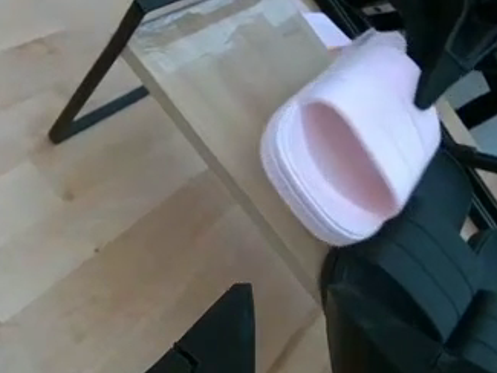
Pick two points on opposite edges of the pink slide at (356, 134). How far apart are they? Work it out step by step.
Real span ≈ 9.5 cm
Edge pixels: (310, 84), (411, 193)
Apparent span = √((411 - 310)² + (193 - 84)²) = 149 px
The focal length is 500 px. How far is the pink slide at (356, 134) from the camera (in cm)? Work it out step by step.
Distance = focal length · real span / apparent span = 500 · 9.5 / 149 = 31.9 cm
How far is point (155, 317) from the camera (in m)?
0.427
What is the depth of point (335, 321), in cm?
9.7
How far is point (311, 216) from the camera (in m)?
0.297
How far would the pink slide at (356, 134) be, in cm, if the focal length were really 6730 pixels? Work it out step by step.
Distance = focal length · real span / apparent span = 6730 · 9.5 / 149 = 429.1 cm
